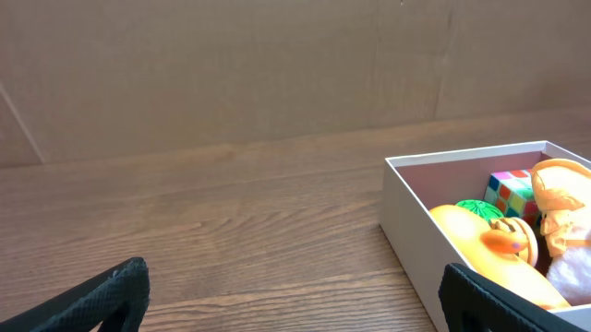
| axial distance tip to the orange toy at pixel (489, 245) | 11.7 cm |
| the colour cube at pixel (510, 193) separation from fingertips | 32.4 cm |
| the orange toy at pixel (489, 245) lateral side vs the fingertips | right |
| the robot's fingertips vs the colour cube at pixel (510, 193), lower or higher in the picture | lower |
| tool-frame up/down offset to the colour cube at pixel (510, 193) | 9.5 cm down |
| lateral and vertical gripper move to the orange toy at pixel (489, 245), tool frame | 15.6 cm right, 9.0 cm down |
